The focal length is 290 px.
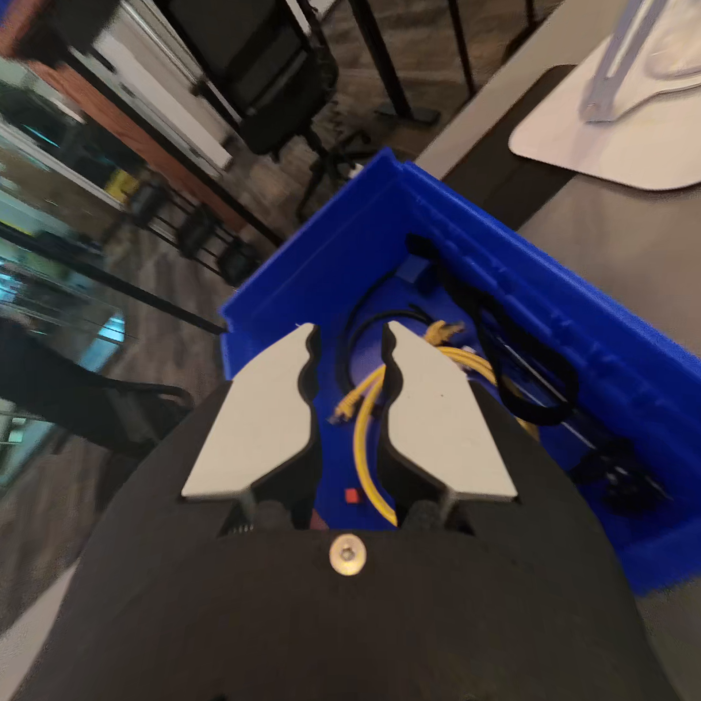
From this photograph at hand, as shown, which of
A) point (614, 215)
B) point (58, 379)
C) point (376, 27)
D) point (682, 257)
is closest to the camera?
point (682, 257)

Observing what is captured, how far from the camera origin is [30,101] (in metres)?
2.507

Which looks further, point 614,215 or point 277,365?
point 614,215

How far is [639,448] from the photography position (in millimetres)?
151

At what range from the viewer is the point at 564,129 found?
26.3 cm

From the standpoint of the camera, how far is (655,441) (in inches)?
5.32

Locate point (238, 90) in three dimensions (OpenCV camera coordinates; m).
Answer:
(-0.554, -1.285, 1.455)

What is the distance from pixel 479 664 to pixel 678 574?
0.139 meters

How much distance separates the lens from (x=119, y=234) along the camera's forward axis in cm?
433.9

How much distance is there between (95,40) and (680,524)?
1.564m

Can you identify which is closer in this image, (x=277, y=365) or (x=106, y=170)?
(x=277, y=365)

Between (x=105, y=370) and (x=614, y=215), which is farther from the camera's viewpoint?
(x=105, y=370)

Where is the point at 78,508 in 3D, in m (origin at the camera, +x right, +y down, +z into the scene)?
(-1.973, 1.149, 2.134)

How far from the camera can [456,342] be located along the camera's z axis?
9.84 inches

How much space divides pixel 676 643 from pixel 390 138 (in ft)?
6.907

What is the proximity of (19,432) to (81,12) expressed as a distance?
466.3 cm

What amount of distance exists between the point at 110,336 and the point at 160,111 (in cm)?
219.1

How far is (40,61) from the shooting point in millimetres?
907

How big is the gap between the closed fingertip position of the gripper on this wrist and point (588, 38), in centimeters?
40.8

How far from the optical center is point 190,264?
2765mm

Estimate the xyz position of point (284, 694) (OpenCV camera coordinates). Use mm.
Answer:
(-8, 43, 36)

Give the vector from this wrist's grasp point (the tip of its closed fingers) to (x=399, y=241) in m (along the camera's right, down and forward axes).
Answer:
(0.049, -0.099, 0.151)

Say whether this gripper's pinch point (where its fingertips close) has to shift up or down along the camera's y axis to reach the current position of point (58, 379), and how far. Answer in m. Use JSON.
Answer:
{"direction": "down", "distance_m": 0.083}

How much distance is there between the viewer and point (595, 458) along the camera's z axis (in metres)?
0.167

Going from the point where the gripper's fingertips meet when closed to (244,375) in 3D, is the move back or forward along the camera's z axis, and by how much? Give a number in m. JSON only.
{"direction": "back", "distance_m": 0.049}

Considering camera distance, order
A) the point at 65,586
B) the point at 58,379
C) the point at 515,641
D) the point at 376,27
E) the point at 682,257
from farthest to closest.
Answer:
1. the point at 376,27
2. the point at 58,379
3. the point at 65,586
4. the point at 682,257
5. the point at 515,641

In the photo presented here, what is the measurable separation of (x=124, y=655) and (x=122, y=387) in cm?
126.6
